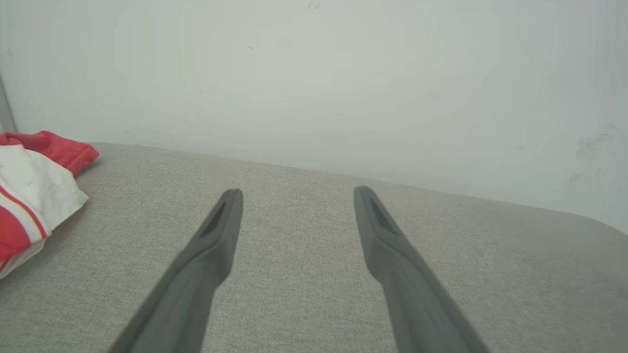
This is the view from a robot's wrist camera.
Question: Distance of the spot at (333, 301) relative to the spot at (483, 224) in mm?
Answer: Approximately 299 mm

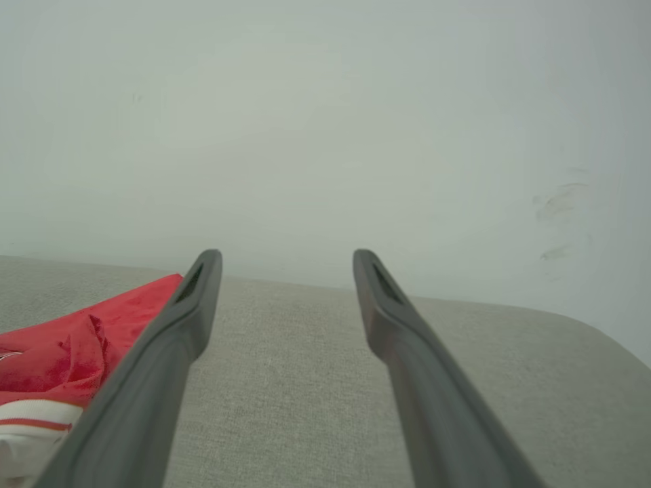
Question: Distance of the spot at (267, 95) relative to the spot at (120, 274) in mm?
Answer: Approximately 375 mm

